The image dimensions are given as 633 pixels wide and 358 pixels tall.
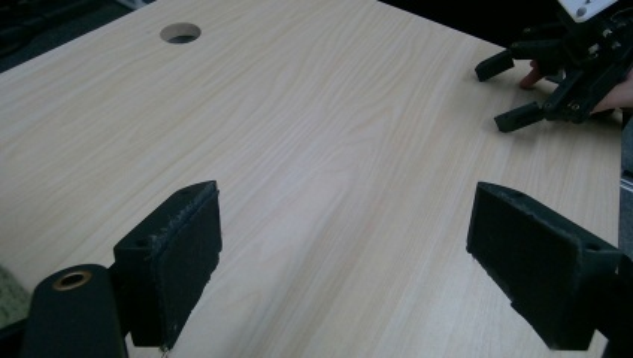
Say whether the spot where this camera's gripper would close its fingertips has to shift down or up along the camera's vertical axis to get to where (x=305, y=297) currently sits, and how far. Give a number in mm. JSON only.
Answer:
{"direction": "down", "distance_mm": 78}

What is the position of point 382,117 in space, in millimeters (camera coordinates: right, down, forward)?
(71, -67, 349)

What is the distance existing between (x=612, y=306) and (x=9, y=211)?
1.160ft

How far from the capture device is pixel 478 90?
39.2 cm

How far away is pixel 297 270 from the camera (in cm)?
24.4

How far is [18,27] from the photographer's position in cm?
147.2

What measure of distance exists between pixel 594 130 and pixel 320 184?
0.329 m

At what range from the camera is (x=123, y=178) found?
0.912 feet

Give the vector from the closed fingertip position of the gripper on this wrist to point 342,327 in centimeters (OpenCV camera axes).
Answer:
(0.8, 9.5, 11.1)

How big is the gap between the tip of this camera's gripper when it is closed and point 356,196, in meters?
0.176

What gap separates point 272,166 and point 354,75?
0.167 meters

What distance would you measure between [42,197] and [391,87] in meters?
0.356

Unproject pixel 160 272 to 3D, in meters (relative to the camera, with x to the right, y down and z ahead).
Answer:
(-0.031, 0.018, 0.064)

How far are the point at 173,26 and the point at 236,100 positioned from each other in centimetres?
17.2

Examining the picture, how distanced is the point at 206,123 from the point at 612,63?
0.383 m

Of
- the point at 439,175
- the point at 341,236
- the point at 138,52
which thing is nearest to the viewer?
the point at 341,236

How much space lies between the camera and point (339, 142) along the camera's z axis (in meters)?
0.323

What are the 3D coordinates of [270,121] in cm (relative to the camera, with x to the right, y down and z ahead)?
(-4.7, -5.9, 33.1)

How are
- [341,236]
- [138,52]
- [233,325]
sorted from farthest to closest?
[138,52] → [341,236] → [233,325]

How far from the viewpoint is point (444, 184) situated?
30.4cm

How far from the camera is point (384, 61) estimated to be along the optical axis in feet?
1.340

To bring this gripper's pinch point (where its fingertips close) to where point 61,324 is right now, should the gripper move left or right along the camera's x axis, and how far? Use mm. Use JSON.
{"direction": "left", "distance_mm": 50}

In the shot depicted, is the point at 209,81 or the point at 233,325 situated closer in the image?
the point at 233,325

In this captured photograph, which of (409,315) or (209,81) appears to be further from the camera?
(209,81)

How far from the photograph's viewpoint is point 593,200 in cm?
30.8

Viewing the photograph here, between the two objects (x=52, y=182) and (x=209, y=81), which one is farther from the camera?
(x=209, y=81)

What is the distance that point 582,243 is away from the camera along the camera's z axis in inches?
2.49
